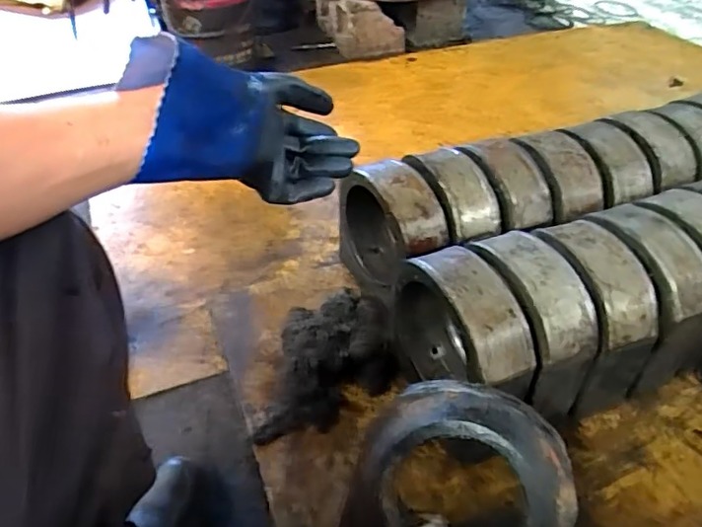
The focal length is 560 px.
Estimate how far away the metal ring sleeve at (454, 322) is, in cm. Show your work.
Edge pixels: (461, 246), (461, 380)
Actual span ≈ 18.3 cm
Apparent span = 380 - 246 = 134 px
Distance = focal length · actual span / apparent span = 560 · 18.3 / 134 = 76.5 cm
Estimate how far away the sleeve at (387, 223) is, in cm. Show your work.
Edge pixels: (387, 160), (387, 286)
Actual span ≈ 21.6 cm
Apparent span = 286 - 160 = 126 px
Distance = focal length · actual span / apparent span = 560 · 21.6 / 126 = 96.0 cm
